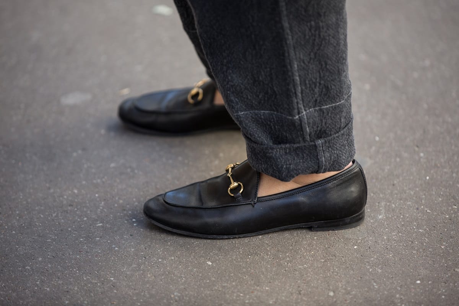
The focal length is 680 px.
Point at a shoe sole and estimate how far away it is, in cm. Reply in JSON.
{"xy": [312, 226], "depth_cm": 84.3}
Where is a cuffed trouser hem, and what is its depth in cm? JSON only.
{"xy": [302, 156], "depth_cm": 76.1}
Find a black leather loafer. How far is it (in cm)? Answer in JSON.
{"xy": [259, 212], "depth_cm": 82.1}
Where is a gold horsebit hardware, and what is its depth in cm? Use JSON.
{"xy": [232, 182], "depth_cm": 83.1}
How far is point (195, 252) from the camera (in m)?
0.83
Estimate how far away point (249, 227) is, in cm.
83.0
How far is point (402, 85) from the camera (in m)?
1.16
